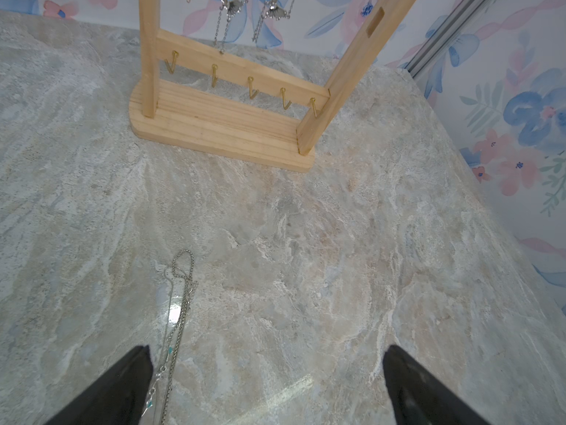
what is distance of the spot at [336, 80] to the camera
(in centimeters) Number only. 29.9
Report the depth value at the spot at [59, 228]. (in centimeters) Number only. 21.3
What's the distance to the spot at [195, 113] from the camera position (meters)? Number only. 0.318
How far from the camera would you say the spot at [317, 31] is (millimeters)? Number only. 502
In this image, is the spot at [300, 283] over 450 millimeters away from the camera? No
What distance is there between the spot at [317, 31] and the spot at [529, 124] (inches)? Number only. 18.3
